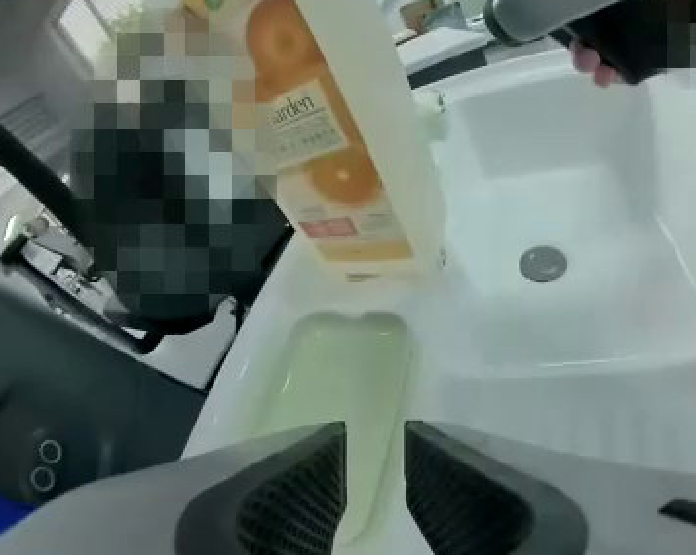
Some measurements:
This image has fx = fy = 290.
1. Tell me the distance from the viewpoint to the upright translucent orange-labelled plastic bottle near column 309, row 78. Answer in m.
0.127m
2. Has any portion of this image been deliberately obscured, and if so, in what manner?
Yes, the upper left is pixelated
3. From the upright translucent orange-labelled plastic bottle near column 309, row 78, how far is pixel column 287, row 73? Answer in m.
0.011m
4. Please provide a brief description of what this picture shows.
A gripper with dark textured fingers is positioned over a pale, shallow recess beside a white sink basin, with a labelled plastic container standing nearby and a pixelated area at the upper left.
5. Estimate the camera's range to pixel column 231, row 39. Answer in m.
0.116m
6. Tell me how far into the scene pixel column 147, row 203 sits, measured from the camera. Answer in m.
0.460m
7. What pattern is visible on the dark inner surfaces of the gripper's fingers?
A grid-like, ridged texture
